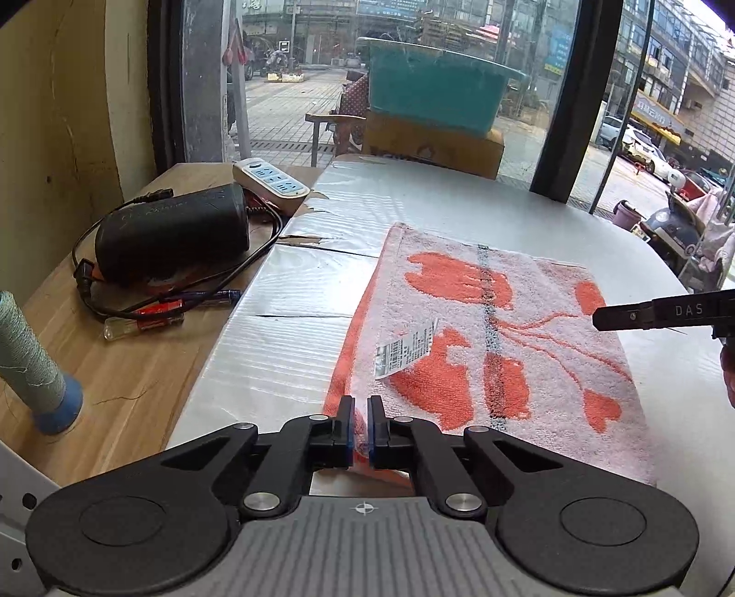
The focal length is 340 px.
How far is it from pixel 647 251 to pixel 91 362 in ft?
2.722

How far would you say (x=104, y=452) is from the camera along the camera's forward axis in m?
0.180

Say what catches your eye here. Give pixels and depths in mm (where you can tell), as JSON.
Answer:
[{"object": "black heater", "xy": [175, 230], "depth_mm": 287}, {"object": "wooden side table", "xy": [138, 368], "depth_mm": 236}, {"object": "pink towel", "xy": [496, 340], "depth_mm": 246}, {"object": "paper tag", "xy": [404, 349], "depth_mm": 224}, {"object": "thread spool", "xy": [32, 363]}, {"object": "power strip", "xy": [271, 177], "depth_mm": 447}]

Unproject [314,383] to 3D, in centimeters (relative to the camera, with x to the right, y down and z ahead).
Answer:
(-3.1, 3.8, 21.0)

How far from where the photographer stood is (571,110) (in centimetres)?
43.5

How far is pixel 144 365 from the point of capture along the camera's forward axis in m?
0.239

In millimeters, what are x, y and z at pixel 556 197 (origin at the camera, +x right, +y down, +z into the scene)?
(359, -231, 541)

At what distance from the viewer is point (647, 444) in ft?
0.599

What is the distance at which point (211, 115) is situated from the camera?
0.533m

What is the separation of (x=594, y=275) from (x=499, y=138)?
39.0 centimetres

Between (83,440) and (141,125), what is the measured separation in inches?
22.38

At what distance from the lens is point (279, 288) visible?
26.8 centimetres

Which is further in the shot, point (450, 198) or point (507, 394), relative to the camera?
point (450, 198)

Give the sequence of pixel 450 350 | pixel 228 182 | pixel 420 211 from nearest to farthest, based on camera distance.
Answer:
1. pixel 450 350
2. pixel 420 211
3. pixel 228 182

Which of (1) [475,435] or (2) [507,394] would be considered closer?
(1) [475,435]

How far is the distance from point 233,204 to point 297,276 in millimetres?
108

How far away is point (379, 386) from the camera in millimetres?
202

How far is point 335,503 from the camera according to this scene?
0.061 metres
